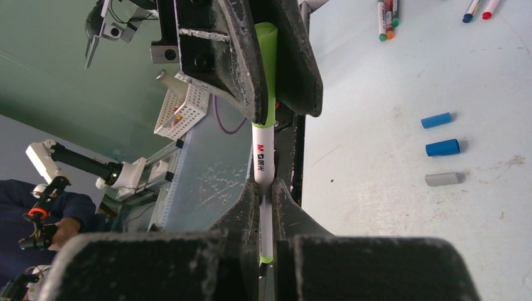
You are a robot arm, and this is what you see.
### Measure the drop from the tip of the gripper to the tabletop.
0.229 m

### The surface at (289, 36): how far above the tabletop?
0.277 m

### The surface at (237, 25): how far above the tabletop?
0.294 m

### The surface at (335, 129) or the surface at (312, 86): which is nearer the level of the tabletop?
the surface at (335, 129)

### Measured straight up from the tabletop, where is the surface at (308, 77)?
0.267 m

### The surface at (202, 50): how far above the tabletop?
0.286 m

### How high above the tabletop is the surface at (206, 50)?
0.285 m

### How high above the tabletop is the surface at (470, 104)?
0.000 m

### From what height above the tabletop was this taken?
0.323 m

